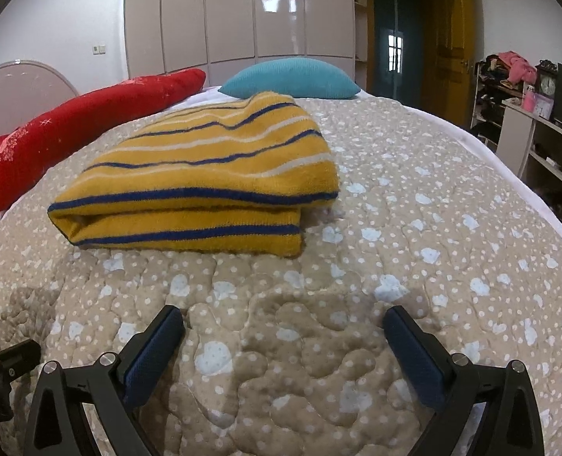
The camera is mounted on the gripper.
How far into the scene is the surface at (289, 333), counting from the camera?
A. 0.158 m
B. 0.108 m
B

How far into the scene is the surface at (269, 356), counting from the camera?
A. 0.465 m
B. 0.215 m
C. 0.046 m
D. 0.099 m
D

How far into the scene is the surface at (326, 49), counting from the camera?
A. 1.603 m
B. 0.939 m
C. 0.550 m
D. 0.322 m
A

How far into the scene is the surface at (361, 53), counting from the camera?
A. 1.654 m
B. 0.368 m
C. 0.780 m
A

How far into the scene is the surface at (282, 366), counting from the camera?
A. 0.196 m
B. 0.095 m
B

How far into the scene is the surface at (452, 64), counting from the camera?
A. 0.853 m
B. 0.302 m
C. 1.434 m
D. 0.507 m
C

